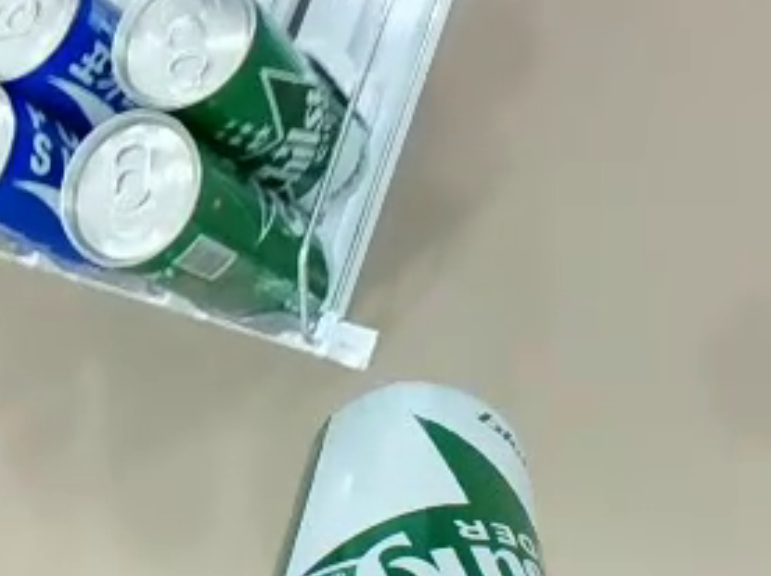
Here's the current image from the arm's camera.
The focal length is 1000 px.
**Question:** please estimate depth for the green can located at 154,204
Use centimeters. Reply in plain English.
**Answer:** The green can located at 154,204 sits 30.9cm from the camera.

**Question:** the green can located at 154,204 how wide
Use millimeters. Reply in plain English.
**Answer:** The real-world width of the green can located at 154,204 is close to 46mm.

